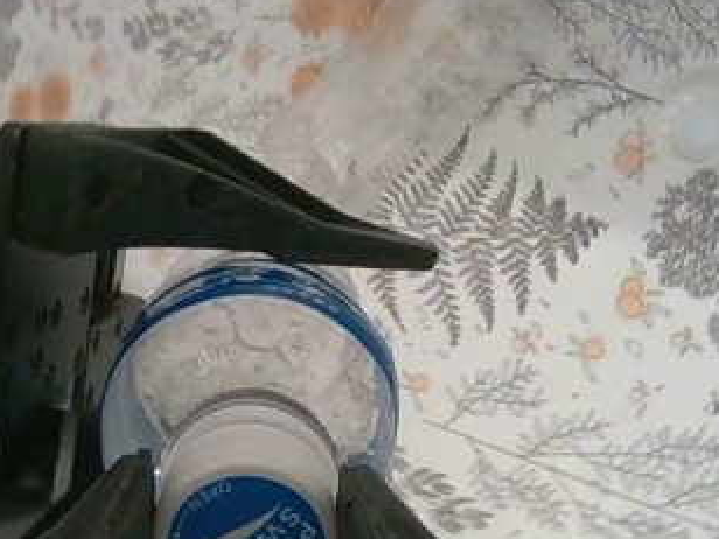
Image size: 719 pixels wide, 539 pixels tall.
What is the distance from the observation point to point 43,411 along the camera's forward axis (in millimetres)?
204

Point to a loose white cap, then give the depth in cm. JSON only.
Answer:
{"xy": [710, 117], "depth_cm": 37.7}

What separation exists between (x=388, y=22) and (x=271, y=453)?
0.376 metres

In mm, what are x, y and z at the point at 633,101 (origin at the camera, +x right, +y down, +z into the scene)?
(111, -68, 398)

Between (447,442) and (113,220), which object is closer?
(113,220)

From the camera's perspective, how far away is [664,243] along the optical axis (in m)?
0.387

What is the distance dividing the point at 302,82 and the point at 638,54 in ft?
0.596

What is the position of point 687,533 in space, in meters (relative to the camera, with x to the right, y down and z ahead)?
(0.132, 0.107, 0.376)

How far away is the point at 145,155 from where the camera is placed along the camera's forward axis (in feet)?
0.613

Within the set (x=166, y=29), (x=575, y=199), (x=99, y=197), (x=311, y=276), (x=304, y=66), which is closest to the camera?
(x=99, y=197)

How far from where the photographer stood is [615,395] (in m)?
0.397

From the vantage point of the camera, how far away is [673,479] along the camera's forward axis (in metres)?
0.381

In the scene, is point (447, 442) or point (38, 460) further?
point (447, 442)

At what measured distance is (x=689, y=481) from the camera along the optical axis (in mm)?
377

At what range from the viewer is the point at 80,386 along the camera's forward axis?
0.727ft

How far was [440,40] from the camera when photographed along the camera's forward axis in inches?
17.93

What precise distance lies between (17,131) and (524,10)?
0.307 meters

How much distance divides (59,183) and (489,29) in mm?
307
